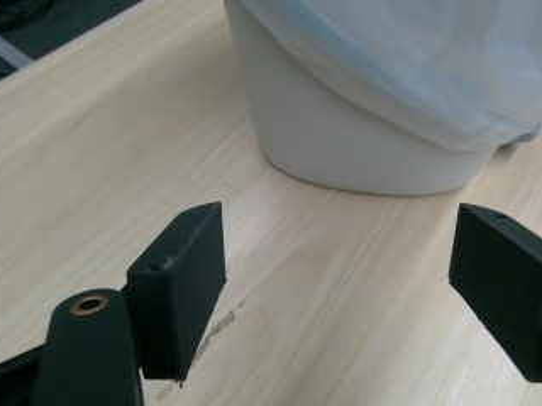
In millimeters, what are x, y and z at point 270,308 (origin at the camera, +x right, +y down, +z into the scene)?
(0, 66, 229)

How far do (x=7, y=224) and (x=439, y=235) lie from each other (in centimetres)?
31.0

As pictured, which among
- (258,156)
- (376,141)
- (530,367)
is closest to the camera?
(530,367)

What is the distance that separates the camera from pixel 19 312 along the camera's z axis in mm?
246

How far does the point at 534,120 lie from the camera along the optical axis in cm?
17.3

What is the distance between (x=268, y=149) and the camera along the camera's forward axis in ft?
0.888

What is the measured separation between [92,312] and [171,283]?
1.4cm

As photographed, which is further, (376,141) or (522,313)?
(376,141)

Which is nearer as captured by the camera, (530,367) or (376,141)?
(530,367)

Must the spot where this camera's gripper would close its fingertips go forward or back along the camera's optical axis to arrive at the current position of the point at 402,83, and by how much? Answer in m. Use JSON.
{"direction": "forward", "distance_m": 0.043}

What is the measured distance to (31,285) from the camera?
0.839 feet

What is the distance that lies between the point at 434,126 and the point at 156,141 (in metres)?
0.226

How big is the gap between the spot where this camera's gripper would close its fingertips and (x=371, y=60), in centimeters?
7.9

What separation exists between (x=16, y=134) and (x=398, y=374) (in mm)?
358

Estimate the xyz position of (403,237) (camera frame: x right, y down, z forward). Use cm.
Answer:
(9.2, 2.4, 24.5)

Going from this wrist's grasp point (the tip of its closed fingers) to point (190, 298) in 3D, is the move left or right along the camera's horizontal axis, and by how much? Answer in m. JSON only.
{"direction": "left", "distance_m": 0.038}

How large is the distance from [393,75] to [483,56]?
36mm

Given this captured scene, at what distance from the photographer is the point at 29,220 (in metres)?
0.285

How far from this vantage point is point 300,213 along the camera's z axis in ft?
0.864

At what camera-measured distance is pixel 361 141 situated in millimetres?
215

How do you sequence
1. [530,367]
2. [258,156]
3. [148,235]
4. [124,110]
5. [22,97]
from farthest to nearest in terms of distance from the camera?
[22,97] → [124,110] → [258,156] → [148,235] → [530,367]

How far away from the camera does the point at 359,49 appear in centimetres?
14.6

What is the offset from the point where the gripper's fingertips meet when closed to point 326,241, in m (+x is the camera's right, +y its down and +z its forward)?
(0.017, 0.019, 0.138)

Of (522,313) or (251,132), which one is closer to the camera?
(522,313)

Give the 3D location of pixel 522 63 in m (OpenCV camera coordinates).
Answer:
(0.104, -0.058, 0.142)

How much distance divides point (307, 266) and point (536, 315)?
0.177m

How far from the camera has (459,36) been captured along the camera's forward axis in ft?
0.440
